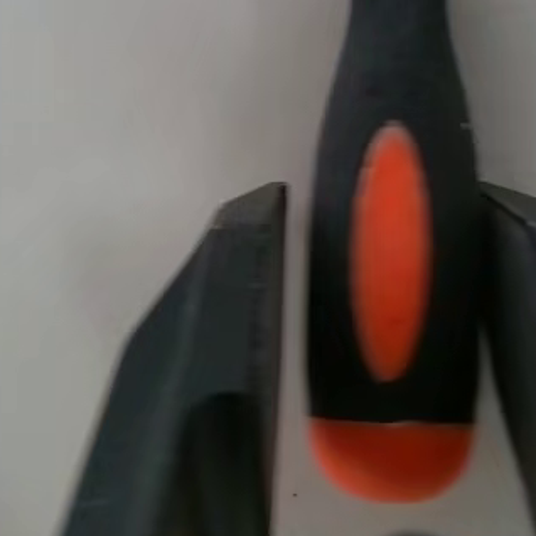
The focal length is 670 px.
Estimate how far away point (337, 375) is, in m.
0.09
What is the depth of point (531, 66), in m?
0.10
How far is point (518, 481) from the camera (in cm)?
8.2
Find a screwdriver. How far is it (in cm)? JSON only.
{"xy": [395, 203], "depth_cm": 8.5}
